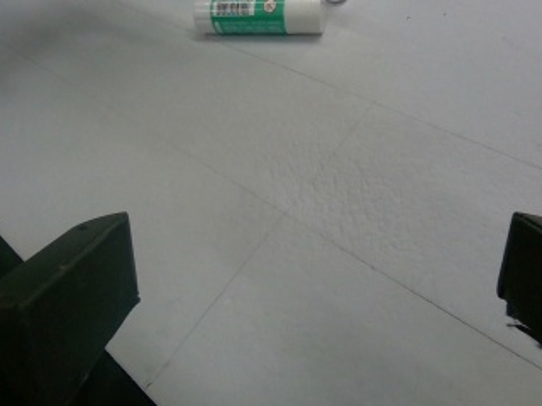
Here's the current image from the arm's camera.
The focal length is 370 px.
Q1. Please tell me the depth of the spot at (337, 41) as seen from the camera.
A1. about 10.3 inches

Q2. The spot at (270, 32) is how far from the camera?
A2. about 10.7 inches

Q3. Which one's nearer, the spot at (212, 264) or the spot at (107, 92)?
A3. the spot at (212, 264)

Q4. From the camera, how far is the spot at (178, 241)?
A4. about 8.2 inches

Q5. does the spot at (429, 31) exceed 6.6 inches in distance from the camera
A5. yes

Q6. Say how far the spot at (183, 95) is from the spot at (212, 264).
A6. about 5.2 inches

